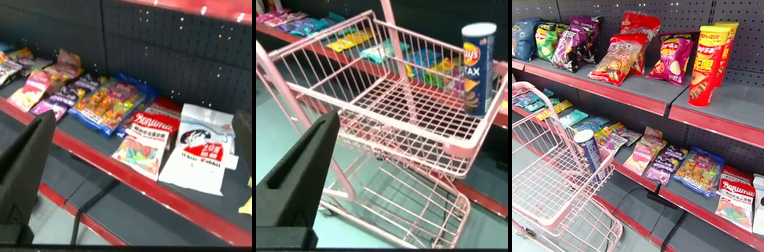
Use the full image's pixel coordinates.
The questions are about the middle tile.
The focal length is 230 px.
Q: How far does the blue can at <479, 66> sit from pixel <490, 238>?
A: ~76.4 cm
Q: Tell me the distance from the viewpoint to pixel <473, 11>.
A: ~84.7 cm
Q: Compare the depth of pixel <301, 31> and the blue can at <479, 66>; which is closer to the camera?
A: The blue can at <479, 66>
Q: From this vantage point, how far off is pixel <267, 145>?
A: ~144.0 cm
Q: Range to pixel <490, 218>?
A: ~92.7 cm
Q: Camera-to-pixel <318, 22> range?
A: ~136.2 cm
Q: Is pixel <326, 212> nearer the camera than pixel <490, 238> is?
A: No
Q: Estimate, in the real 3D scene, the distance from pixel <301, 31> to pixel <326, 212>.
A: ~96.9 cm
